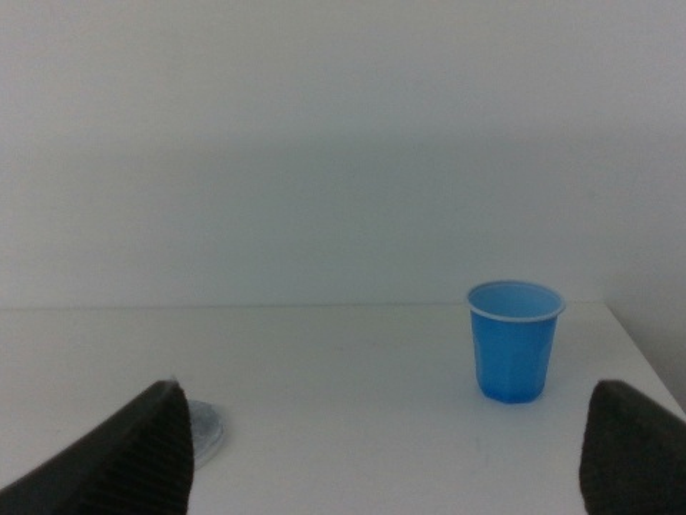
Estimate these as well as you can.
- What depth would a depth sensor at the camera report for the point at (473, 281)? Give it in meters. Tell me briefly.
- Close to 0.647 meters.
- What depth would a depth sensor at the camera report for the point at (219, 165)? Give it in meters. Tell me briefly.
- Close to 0.619 meters.
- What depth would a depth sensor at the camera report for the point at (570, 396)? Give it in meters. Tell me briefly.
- Close to 0.496 meters.
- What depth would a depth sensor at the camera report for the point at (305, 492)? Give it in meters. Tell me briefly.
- Close to 0.402 meters.
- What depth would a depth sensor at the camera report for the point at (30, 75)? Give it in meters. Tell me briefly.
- Close to 0.599 meters.
